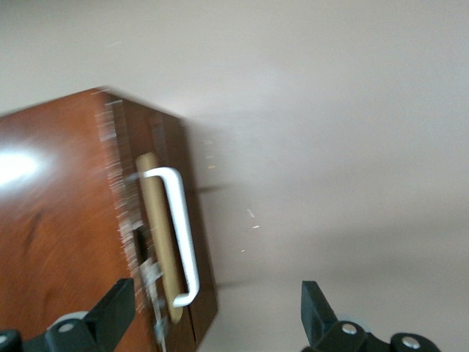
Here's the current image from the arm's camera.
| pre-approach fingertip alignment for the box located at (x=58, y=221) | 18.2 centimetres left; 0.5 centimetres up |
| forward TCP travel left to the handle located at (x=179, y=228) | 16.5 centimetres |
| tool tip to the box located at (x=58, y=221) along axis | 14.0 centimetres |
| lateral correction for the handle located at (x=179, y=228) | Left |
